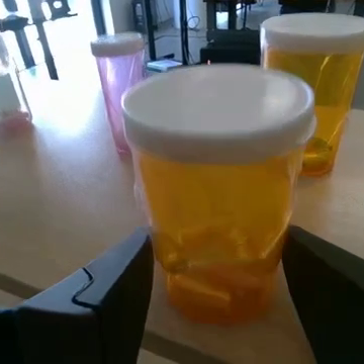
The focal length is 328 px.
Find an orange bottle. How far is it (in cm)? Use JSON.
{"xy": [221, 203], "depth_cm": 7.5}
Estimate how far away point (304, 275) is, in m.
0.087
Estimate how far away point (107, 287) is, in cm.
6.4
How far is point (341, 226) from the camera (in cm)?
13.1
